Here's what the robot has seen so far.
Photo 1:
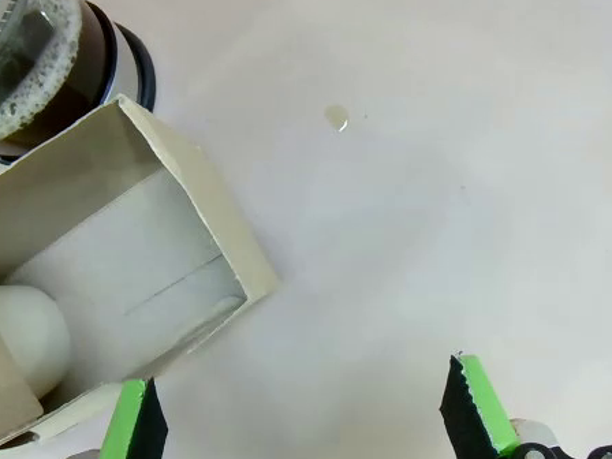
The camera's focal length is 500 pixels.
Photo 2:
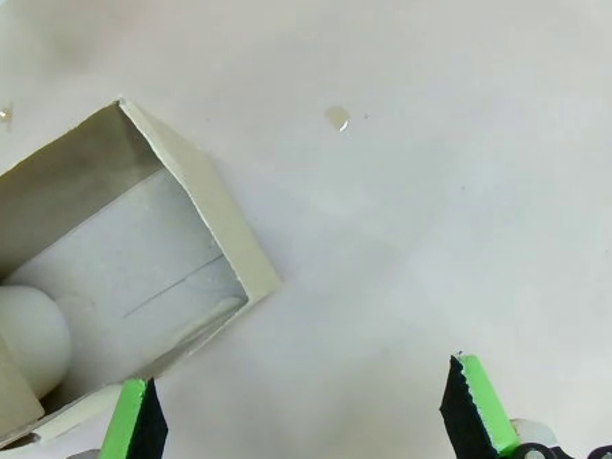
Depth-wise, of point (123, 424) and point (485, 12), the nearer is point (123, 424).
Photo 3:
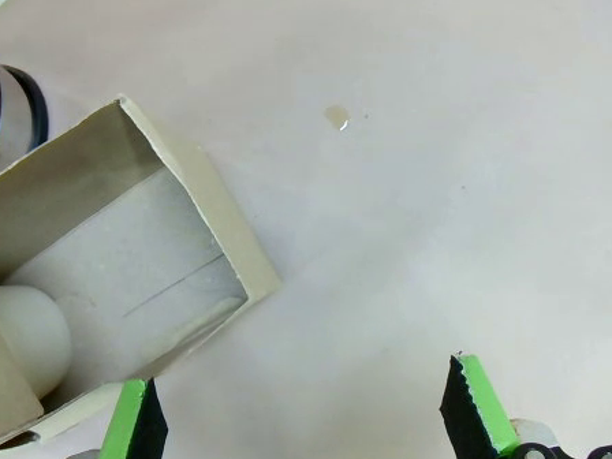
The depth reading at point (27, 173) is 16.9 cm.
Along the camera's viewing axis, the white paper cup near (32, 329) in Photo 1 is 20.7 cm out.
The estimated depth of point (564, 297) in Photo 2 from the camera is 22.8 cm.
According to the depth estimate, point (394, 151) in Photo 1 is 24.1 cm from the camera.
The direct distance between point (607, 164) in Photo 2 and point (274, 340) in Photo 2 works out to 20.0 cm.
